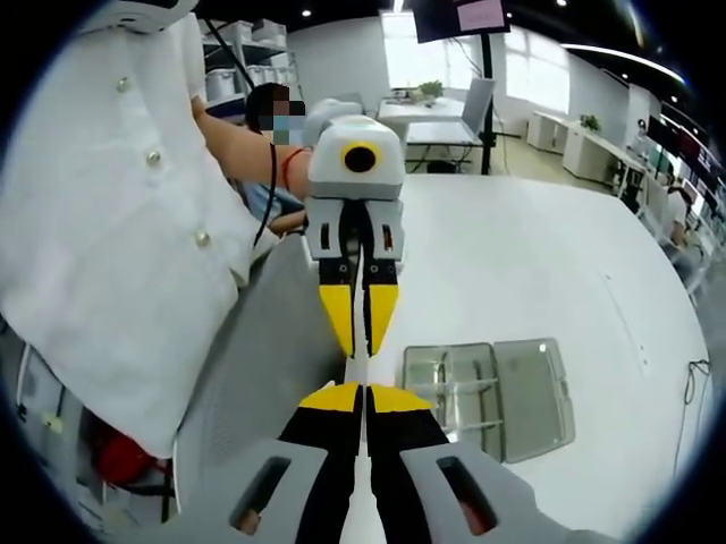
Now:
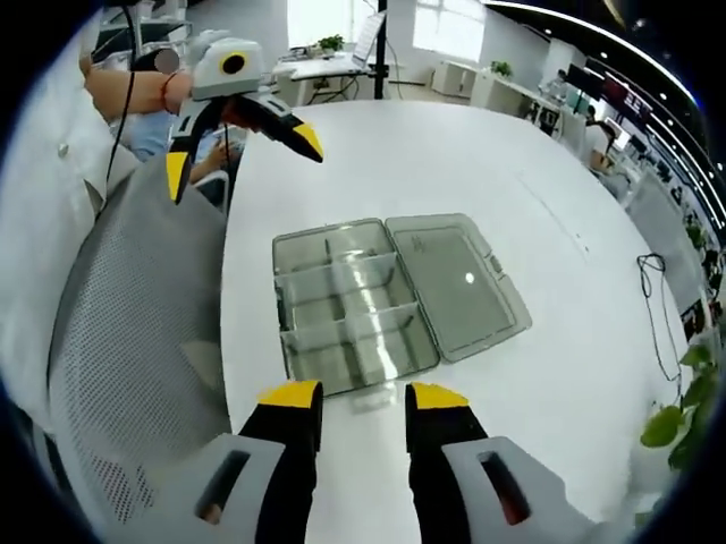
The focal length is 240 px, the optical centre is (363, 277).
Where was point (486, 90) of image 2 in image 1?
[577, 147]
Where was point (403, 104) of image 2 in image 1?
[506, 183]
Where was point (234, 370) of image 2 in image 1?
hidden
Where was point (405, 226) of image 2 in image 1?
[507, 349]
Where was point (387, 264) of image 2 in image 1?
[487, 384]
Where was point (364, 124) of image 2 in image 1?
[477, 209]
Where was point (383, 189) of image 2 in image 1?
[493, 298]
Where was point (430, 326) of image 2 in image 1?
[505, 437]
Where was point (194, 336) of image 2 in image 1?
hidden
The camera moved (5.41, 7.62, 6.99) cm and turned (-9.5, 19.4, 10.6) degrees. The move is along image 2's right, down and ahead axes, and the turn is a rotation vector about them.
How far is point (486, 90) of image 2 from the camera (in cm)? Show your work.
Match in image 1: (577, 147)
Lens distortion: too large to triangulate
Depth by eye ≈ 245.0 cm
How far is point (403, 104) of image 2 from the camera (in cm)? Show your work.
Match in image 1: (506, 183)
Lens distortion: too large to triangulate
Depth by eye ≈ 63.3 cm
